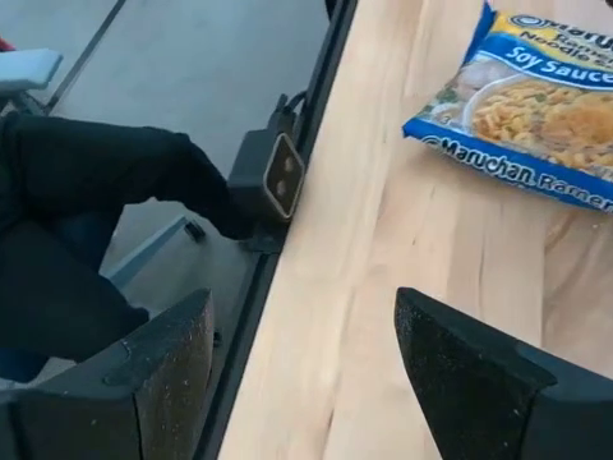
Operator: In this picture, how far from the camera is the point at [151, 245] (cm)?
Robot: 119.0 centimetres
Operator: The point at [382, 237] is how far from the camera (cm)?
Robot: 25.9 centimetres
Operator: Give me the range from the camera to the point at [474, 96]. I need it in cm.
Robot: 24.7 centimetres
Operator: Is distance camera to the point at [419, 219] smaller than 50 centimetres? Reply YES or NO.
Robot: YES
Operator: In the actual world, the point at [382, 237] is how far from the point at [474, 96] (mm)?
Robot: 96 millimetres
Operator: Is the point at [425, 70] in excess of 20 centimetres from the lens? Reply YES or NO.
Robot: YES
